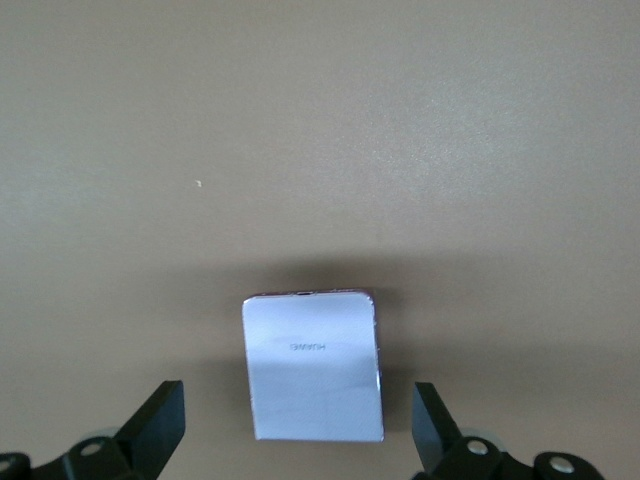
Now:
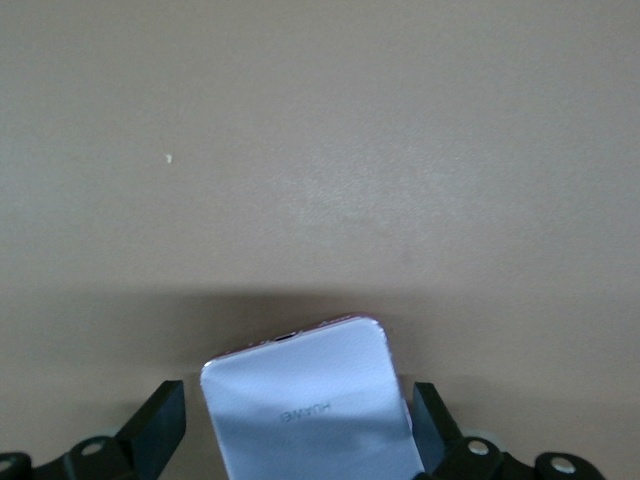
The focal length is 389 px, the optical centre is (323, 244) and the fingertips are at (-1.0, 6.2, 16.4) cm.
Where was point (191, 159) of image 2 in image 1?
[214, 181]
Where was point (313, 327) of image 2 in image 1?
[325, 291]
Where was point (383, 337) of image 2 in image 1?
[372, 310]
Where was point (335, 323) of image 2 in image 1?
[341, 292]
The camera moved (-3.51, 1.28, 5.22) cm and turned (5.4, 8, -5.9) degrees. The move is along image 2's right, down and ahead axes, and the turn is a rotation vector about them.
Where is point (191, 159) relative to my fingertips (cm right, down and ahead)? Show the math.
Match in image 1: (214, 181)
Lens distortion: small
With the camera's turn undone = (214, 181) rotated by (-5.4, -8, 5.9) degrees = (160, 202)
Parallax in y = 202 - 159 = 43 px
Pixels from centre = 202 - 244 = -42 px
Depth = (focal length * move down - pixels from centre * move ahead) / parallax = (389 * 1.28 - (-42) * 5.22) / 43 = (497.92 - (-219.24)) / 43 = 717.16 / 43 = 16.7 cm
Right of the camera = (x - centre x) * depth / focal length = (191 - 323) * 16.7 / 389 = -5.7 cm
Down from the camera = (y - centre y) * depth / focal length = (159 - 244) * 16.7 / 389 = -3.6 cm
Offset = (right, down, depth) - fingertips = (-5.7, -3.6, 16.7) - (-1.0, 6.2, 16.4) = (-4.7, -9.8, 0.3) cm
If I closed now, would that point be between the fingertips? no
